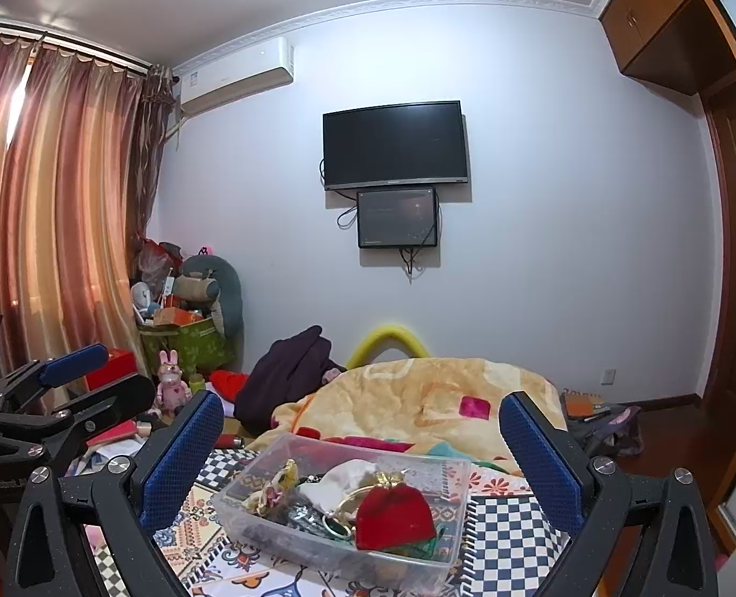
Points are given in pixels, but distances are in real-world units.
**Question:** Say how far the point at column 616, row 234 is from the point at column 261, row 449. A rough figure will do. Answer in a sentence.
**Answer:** Measured in 3D, the distance from the point at column 616, row 234 to the point at column 261, row 449 is 1.8 m.

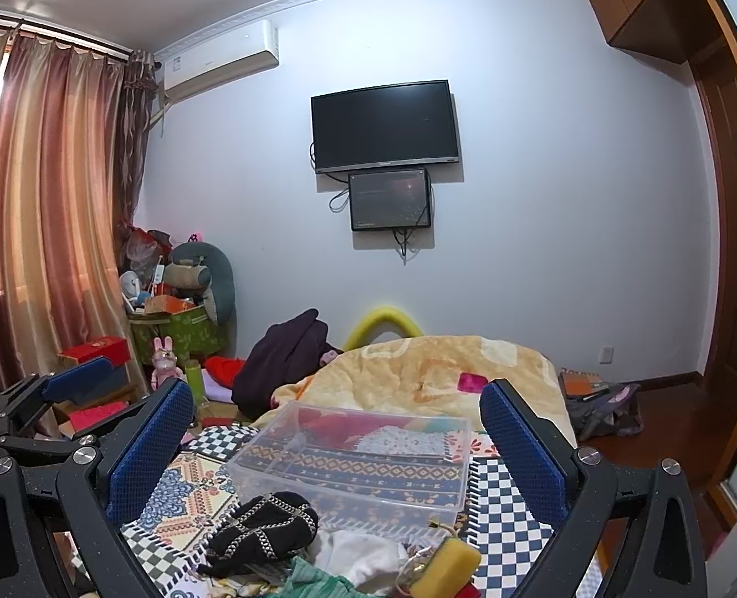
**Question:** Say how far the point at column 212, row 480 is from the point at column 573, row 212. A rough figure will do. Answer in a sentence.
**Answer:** Measured in 3D, the distance from the point at column 212, row 480 to the point at column 573, row 212 is 1.8 m.

